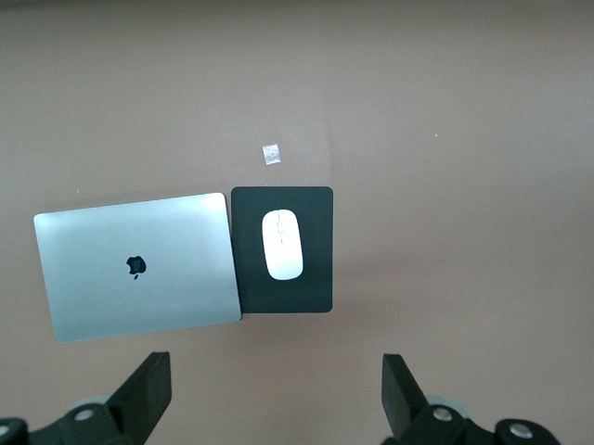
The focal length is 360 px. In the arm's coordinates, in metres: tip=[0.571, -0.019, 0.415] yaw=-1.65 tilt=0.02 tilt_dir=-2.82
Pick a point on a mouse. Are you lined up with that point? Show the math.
Mouse: at (281, 236)
Spot straight below the gripper: (291, 238)
Offset right in the image: about -0.014 m
Offset up in the image: about 0.004 m
Image right, in the arm's axes = (cos(yaw), sin(yaw)) = (cos(-1.65), sin(-1.65)) = (-0.079, -0.997)
Image up, in the arm's axes = (-sin(yaw), cos(yaw)) = (0.997, -0.079)
Move = offset right * image right + offset up * image up = -0.014 * (-0.079, -0.997) + 0.004 * (0.997, -0.079) = (0.005, 0.014) m
New position = tip + move = (0.571, -0.019) + (0.005, 0.014) = (0.576, -0.005) m
Distance to move = sqrt(0.005^2 + 0.014^2) = 0.015 m
Lined up (within 0.02 m)? 0.015 < 0.02, so yes
